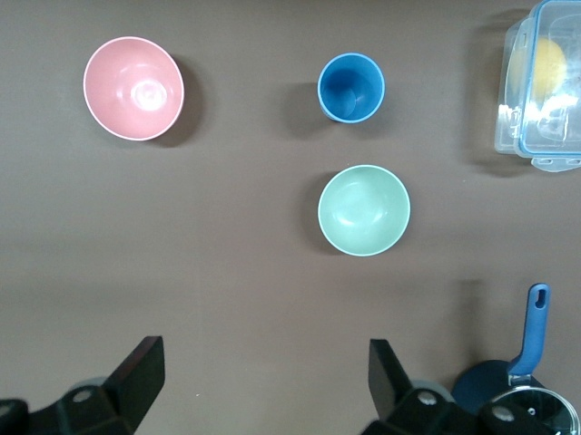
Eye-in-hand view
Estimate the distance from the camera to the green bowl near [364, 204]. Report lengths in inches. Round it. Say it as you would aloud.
Twenty-two inches.

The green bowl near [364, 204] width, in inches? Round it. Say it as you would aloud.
Five inches.

